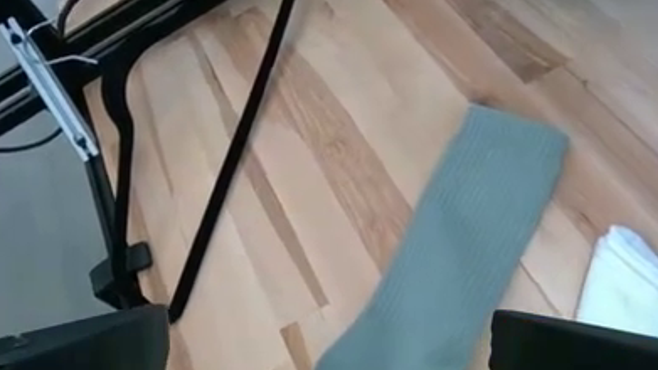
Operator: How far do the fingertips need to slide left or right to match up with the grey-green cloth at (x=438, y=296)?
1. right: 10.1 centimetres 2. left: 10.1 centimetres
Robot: 1
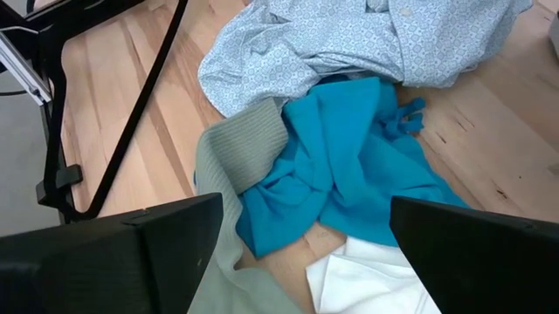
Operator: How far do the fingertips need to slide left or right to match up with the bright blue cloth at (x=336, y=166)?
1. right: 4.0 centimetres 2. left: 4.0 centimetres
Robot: 1
